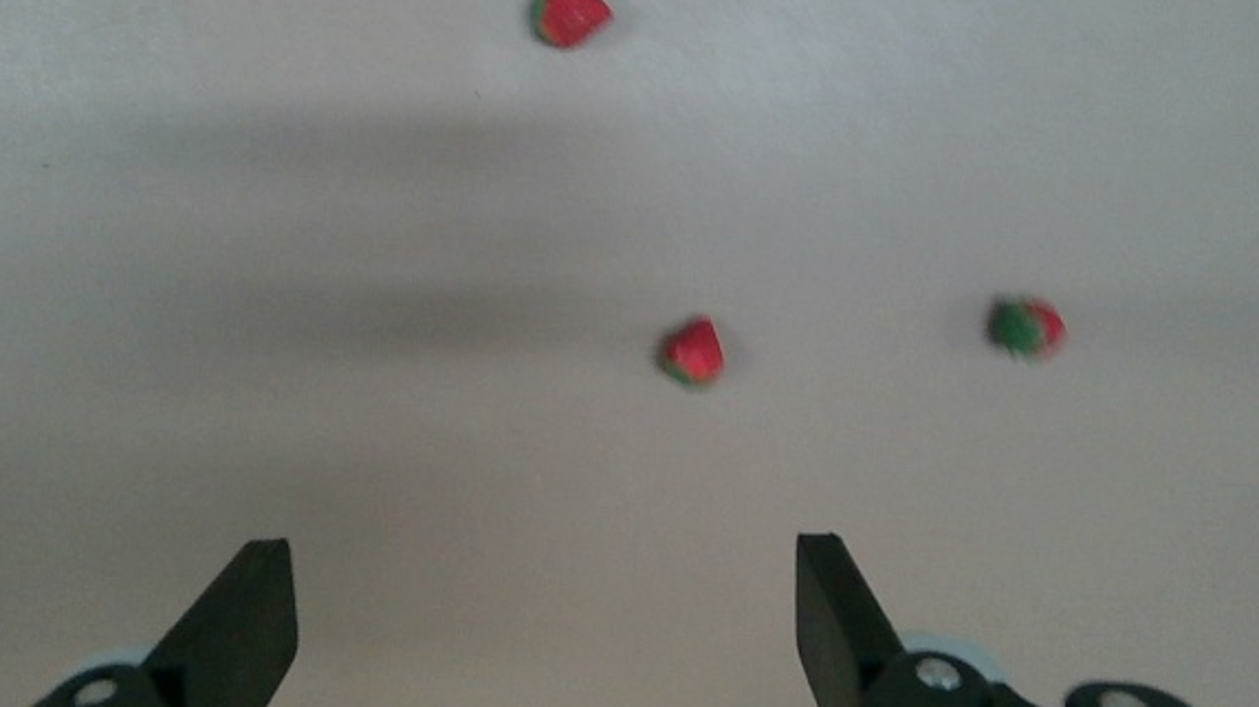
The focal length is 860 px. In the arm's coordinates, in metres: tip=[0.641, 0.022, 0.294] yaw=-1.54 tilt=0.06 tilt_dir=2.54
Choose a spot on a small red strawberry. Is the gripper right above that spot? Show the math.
Small red strawberry: at (568, 14)
Going straight down, the gripper lands at: (595, 261)
Error right in the image ~ -0.010 m
Error up in the image ~ 0.127 m
Image right, in the arm's axes = (cos(yaw), sin(yaw)) = (cos(-1.54), sin(-1.54)) = (0.031, -1.000)
Image up, in the arm's axes = (-sin(yaw), cos(yaw)) = (1.000, 0.031)
Move = error right * image right + error up * image up = -0.010 * (0.031, -1.000) + 0.127 * (1.000, 0.031) = (0.127, 0.014) m
New position = tip + move = (0.641, 0.022) + (0.127, 0.014) = (0.768, 0.036) m
Length of the move = sqrt(0.127**2 + 0.014**2) = 0.128 m
Lined up (within 0.02 m)? 0.128 >= 0.02, so no
